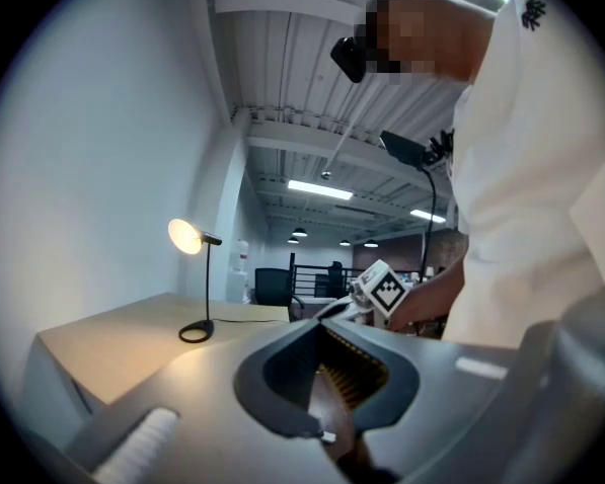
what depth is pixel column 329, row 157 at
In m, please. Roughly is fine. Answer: 1.87 m.
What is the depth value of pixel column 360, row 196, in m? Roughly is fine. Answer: 3.56 m.
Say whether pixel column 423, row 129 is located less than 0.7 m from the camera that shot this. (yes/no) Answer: No.
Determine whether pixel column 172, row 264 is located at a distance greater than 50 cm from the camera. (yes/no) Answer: Yes.
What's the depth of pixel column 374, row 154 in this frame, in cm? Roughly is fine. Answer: 182 cm.
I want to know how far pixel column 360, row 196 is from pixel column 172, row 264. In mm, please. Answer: 3762 mm.
